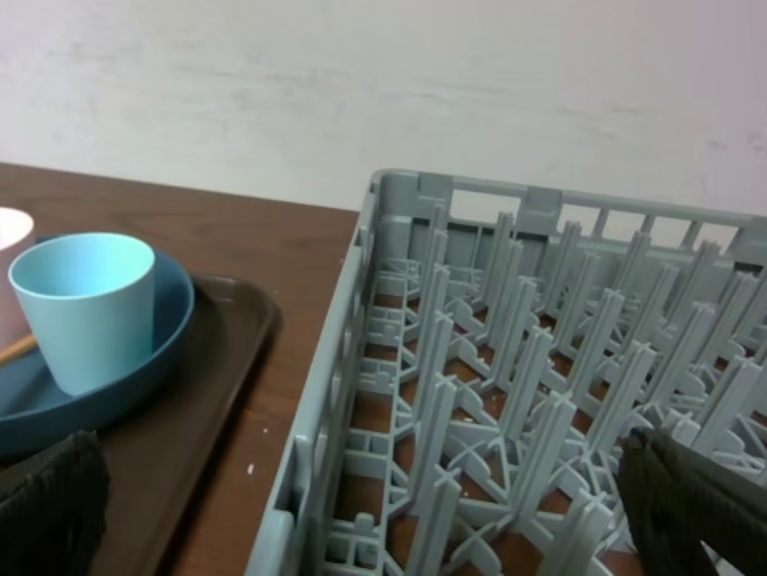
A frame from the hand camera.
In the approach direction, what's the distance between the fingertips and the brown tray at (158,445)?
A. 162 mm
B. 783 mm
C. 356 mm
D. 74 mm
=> A
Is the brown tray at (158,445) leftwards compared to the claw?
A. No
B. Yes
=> B
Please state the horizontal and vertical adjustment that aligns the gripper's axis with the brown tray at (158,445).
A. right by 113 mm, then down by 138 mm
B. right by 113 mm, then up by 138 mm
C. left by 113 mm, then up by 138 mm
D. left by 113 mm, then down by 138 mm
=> D
